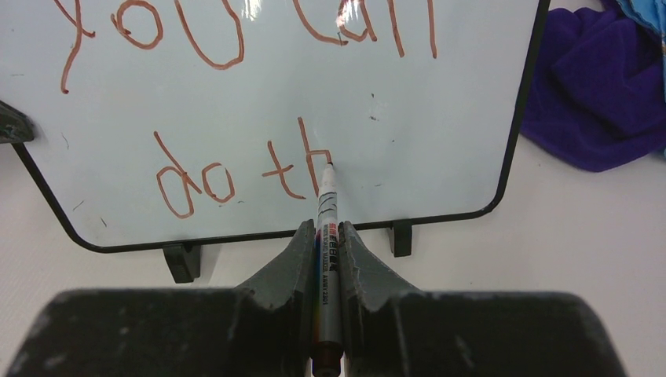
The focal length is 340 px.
measured depth of point x=309, y=92	18.5 cm
range point x=309, y=92 to point x=544, y=208	23.0 cm
range to point x=360, y=121	19.4 cm
3D dist point x=650, y=358 to point x=378, y=250	21.1 cm
point x=378, y=250 z distance from camera	26.6 cm
